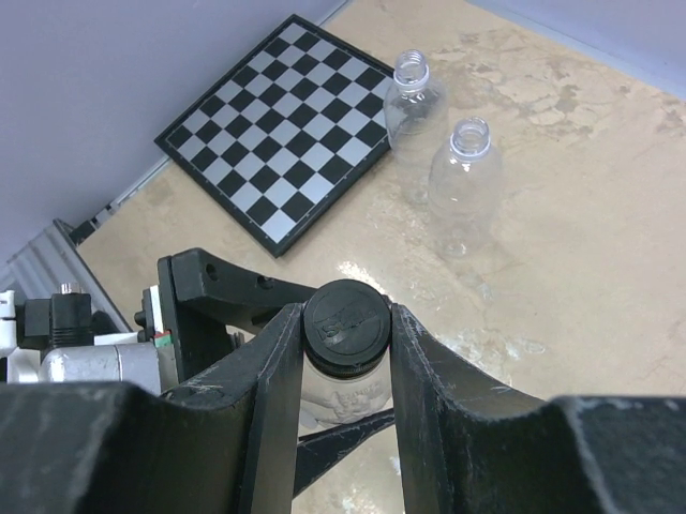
With y pointing up, when moving the mouse from the black cap at pixel <346, 320> to the bottle at pixel <415, 102>, is the vertical offset positive or negative?
a) negative
b) positive
=> b) positive
Would the bottle at pixel <415, 102> lead if the black cap at pixel <346, 320> and the bottle at pixel <415, 102> got reeled in toward the camera together?
a) no
b) yes
=> a) no
Were both items moved onto the same ray from the camera without changing their distances, which would be the occluded one, the bottle at pixel <415, 102> or the black cap at pixel <346, 320>?
a) the bottle
b) the black cap
=> a) the bottle
